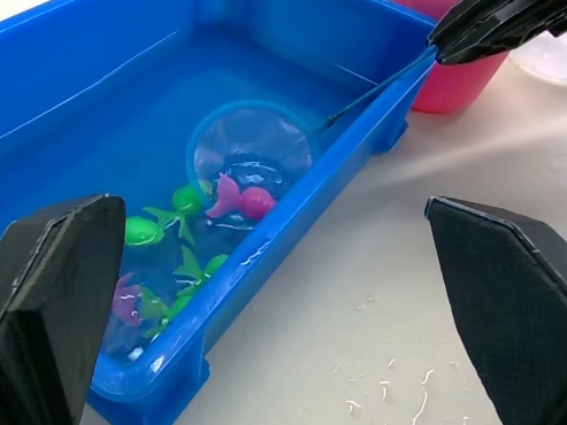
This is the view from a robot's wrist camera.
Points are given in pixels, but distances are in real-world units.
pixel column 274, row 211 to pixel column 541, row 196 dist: 24 cm
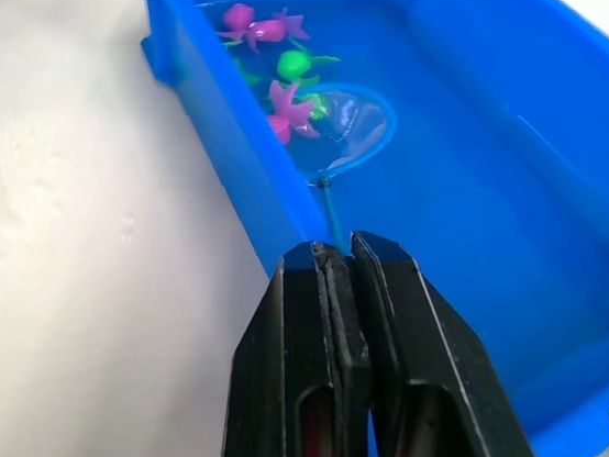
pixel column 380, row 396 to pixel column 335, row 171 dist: 15 cm
